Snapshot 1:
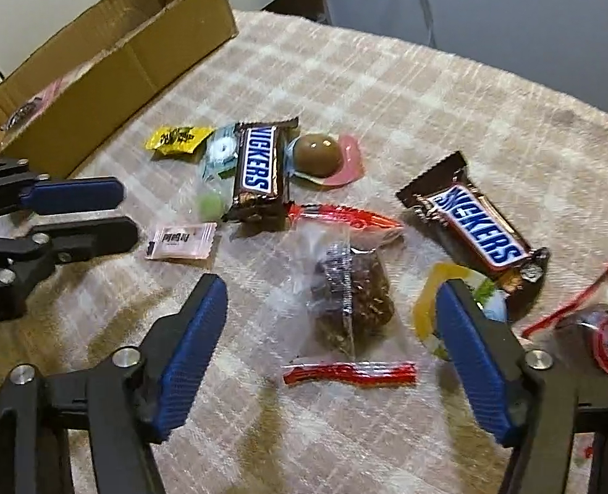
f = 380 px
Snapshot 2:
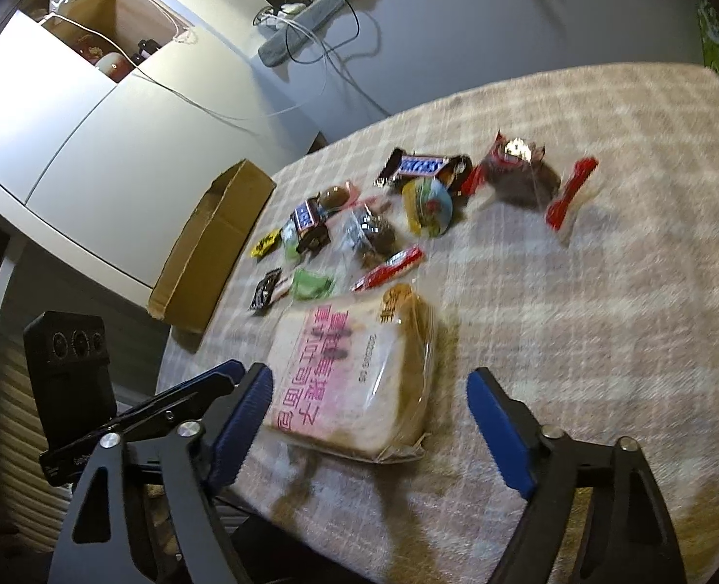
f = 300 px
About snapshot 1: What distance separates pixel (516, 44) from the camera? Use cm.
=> 52.2 centimetres.
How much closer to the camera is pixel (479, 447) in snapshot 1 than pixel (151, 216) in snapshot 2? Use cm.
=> 32.5 centimetres.
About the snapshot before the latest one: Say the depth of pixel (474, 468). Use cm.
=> 12.9 centimetres.
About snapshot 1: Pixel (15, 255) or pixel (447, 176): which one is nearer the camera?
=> Pixel (15, 255).
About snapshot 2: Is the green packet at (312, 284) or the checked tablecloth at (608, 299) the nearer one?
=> The checked tablecloth.
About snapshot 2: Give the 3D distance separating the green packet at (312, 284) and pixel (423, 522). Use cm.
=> 19.1 centimetres.
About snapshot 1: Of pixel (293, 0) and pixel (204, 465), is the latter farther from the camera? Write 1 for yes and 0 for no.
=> 0
